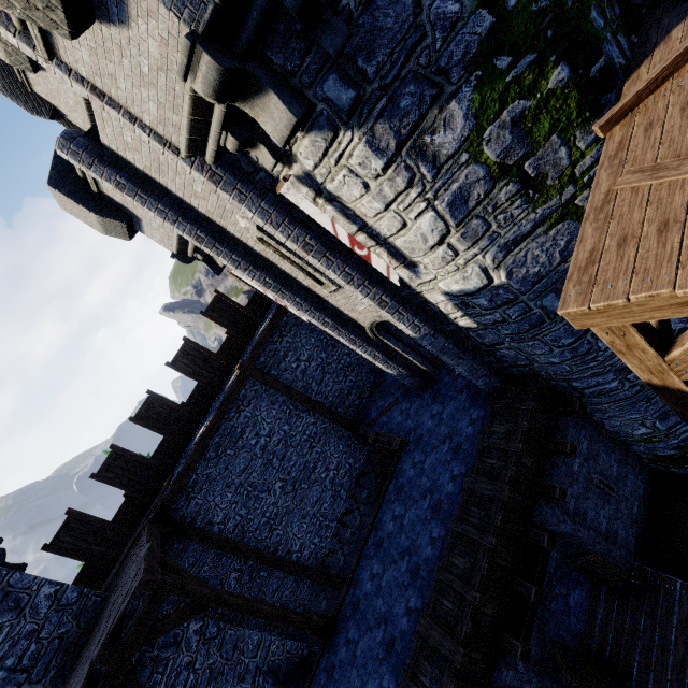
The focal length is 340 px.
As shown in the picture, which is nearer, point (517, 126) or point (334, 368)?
point (517, 126)

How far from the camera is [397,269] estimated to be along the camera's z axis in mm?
6883

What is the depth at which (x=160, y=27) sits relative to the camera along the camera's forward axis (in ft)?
13.0

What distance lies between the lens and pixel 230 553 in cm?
1103

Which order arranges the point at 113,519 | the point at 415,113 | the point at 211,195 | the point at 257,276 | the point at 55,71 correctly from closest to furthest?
the point at 415,113, the point at 55,71, the point at 211,195, the point at 257,276, the point at 113,519

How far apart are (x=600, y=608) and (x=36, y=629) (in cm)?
1346

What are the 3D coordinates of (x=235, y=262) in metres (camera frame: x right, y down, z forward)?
(-2.79, -2.10, 8.89)

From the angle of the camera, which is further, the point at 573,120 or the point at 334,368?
the point at 334,368

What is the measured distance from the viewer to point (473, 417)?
8.96 m

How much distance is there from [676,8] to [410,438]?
385 inches

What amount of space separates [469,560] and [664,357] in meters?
5.59

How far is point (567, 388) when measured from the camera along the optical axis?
8.13 m

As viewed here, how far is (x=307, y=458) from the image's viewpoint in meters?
12.6

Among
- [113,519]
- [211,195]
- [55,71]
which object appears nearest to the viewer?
[55,71]

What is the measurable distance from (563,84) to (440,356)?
526 centimetres

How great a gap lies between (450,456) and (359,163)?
719 centimetres

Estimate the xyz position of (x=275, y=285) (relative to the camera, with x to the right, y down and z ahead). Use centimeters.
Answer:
(-184, -158, 925)

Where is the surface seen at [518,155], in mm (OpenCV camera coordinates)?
(2549, -2753, 5020)

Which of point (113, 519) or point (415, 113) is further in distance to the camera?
point (113, 519)

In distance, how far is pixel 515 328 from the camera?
22.6 feet

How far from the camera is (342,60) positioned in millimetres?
4391

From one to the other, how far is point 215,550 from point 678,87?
14.1 meters

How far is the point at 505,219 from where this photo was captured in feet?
18.1
